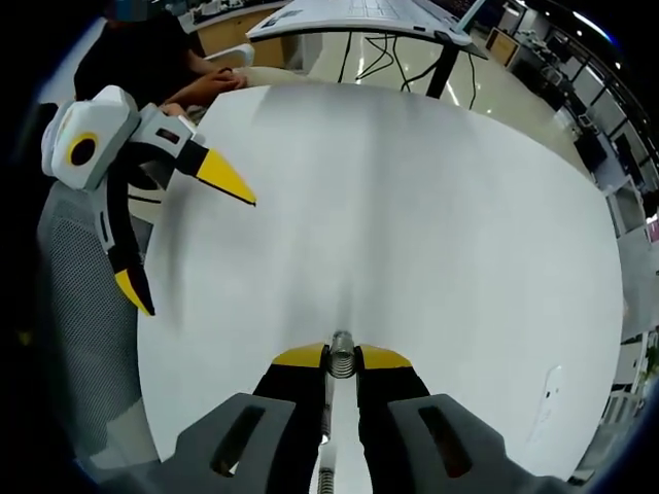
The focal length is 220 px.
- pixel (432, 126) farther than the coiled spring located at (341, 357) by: 15.0 centimetres
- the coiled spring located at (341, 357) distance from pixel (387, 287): 10.2 centimetres
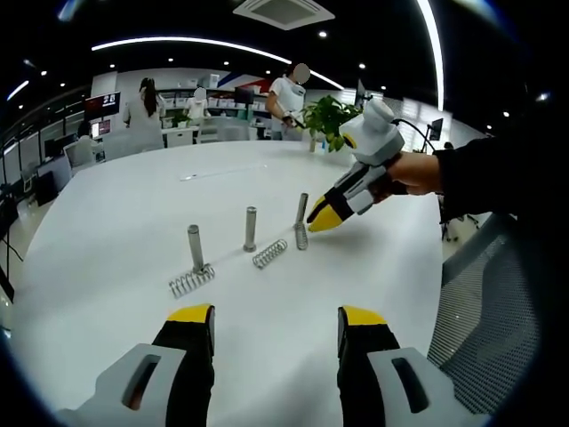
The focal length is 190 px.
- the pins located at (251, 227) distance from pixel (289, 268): 6.6 centimetres
